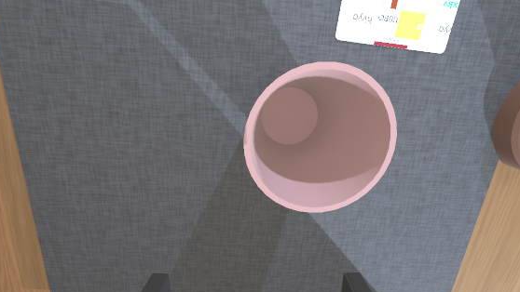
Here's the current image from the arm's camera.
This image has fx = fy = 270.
Pointing the fingers straight at the cup calls for a shift of 4.8 centimetres to the right and 3.8 centimetres up.
From the end effector fingertips to the spot at (x=263, y=165) it is 6.2 centimetres.
In the eye-in-hand camera, the up/down gap between the gripper's aim and the card is 11.8 centimetres up.
Comparing distances from the fingertips to the spot at (x=432, y=197) and to the spot at (x=55, y=288), the shorter one belongs to the spot at (x=432, y=197).
The cup lies ahead of the gripper tips, along the gripper axis, by 10.8 centimetres.
The arm's lateral step to align the jaws with the card is 10.5 centimetres to the right.
